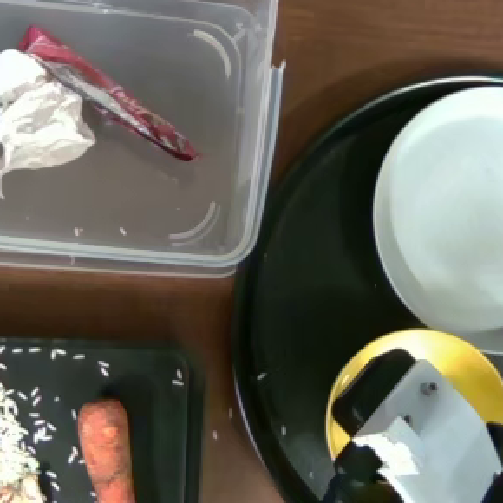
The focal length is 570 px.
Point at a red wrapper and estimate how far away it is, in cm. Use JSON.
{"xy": [75, 71], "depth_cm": 35.2}
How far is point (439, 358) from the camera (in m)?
0.351
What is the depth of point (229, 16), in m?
0.394
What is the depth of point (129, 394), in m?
0.367
